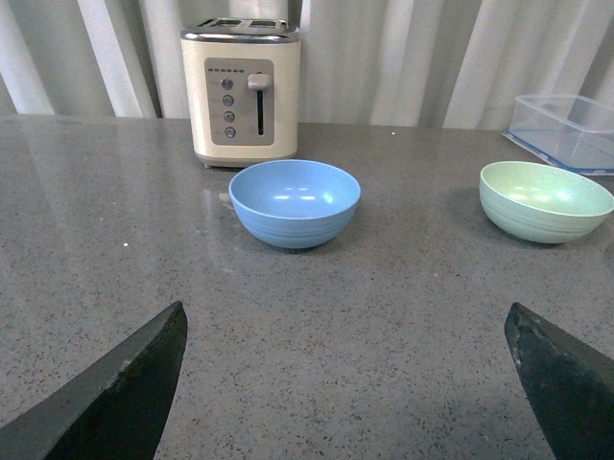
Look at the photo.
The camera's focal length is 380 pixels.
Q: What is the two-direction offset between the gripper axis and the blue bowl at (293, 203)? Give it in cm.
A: 2.4 cm left / 12.8 cm down
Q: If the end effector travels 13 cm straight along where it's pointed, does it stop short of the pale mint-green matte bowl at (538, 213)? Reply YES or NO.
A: YES
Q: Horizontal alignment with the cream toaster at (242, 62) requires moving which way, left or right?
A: left
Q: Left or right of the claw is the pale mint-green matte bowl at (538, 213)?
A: right
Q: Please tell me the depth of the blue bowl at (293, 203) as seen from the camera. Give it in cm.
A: roughly 46.0 cm
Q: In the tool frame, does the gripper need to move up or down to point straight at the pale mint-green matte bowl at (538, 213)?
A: down
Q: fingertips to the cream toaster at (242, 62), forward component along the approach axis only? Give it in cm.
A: roughly 43.6 cm
